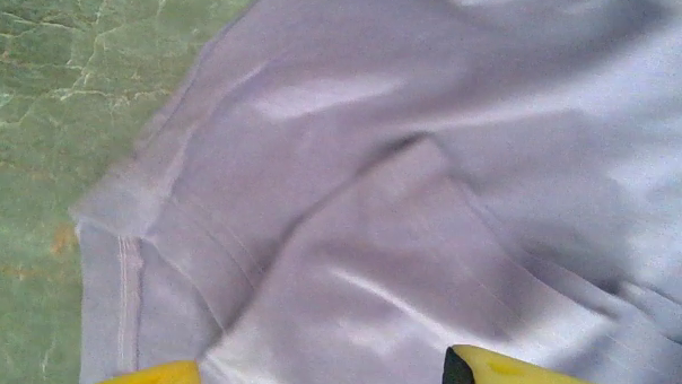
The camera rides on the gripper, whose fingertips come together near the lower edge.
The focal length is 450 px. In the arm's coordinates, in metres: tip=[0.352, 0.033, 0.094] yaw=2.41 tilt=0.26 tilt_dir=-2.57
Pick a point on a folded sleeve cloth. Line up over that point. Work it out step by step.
Folded sleeve cloth: at (412, 159)
Where the gripper would land: (308, 254)
Gap right in the picture ≈ 0.039 m
Gap up in the picture ≈ 0.036 m
Picture right, in the arm's axes = (cos(yaw), sin(yaw)) = (cos(2.41), sin(2.41)) = (-0.744, 0.668)
Picture up, in the arm's axes = (-sin(yaw), cos(yaw)) = (-0.668, -0.744)
Move = gap right * picture right + gap up * picture up = 0.039 * (-0.744, 0.668) + 0.036 * (-0.668, -0.744) = (-0.053, -0.001) m
Goal = tip + move = (0.352, 0.033) + (-0.053, -0.001) = (0.299, 0.032) m
Distance to move = sqrt((-0.053)^2 + (-0.001)^2) = 0.053 m
Lined up to begin with (within 0.02 m)? 0.053 >= 0.02, so no
